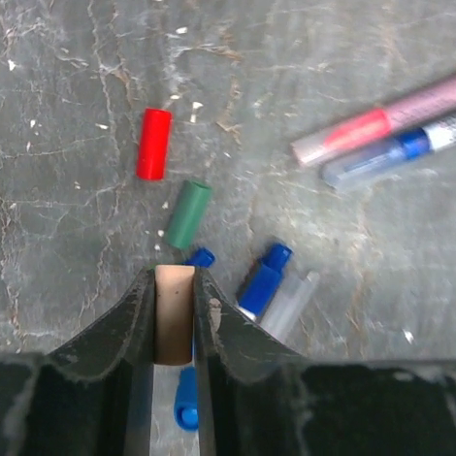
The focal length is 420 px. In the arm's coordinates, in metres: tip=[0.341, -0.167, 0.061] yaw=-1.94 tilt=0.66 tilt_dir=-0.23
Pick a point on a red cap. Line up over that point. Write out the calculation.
Red cap: at (157, 116)
Spot straight below the gripper: (185, 242)
Gap right in the picture ≈ -0.012 m
Gap up in the picture ≈ 0.056 m
Picture right, in the arm's axes = (cos(yaw), sin(yaw)) = (cos(-1.94), sin(-1.94)) = (-0.361, -0.933)
Picture up, in the arm's axes = (-sin(yaw), cos(yaw)) = (0.933, -0.361)
Move = gap right × picture right + gap up × picture up = -0.012 × (-0.361, -0.933) + 0.056 × (0.933, -0.361) = (0.057, -0.009) m
New position = tip + move = (0.341, -0.167) + (0.057, -0.009) = (0.398, -0.176) m
Length of the move = √(0.057² + (-0.009)²) = 0.058 m
Lined up to begin with (within 0.02 m)? 0.058 ≥ 0.02, so no
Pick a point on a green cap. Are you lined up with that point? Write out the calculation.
Green cap: at (195, 194)
Spot straight below the gripper: (185, 242)
Gap right in the picture ≈ 0.004 m
Gap up in the picture ≈ 0.022 m
Picture right, in the arm's axes = (cos(yaw), sin(yaw)) = (cos(-1.94), sin(-1.94)) = (-0.361, -0.933)
Picture up, in the arm's axes = (-sin(yaw), cos(yaw)) = (0.933, -0.361)
Move = gap right × picture right + gap up × picture up = 0.004 × (-0.361, -0.933) + 0.022 × (0.933, -0.361) = (0.019, -0.012) m
New position = tip + move = (0.341, -0.167) + (0.019, -0.012) = (0.360, -0.179) m
Length of the move = √(0.019² + (-0.012)²) = 0.022 m
Lined up (within 0.02 m)? 0.022 ≥ 0.02, so no
